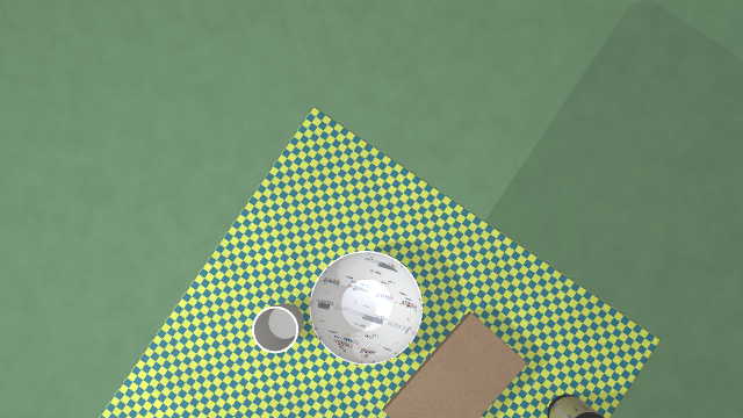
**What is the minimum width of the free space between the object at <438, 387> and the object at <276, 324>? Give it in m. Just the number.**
0.156

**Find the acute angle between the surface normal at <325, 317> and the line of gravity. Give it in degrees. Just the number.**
43

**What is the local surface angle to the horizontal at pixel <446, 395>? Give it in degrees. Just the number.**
0

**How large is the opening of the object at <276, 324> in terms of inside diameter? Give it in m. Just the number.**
0.055

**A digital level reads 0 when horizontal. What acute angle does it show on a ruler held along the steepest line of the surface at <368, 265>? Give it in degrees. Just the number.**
42

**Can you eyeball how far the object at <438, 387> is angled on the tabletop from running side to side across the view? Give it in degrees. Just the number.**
48

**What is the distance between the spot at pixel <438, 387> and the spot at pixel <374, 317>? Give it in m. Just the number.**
0.130

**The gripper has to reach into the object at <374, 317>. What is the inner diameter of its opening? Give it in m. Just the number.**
0.151

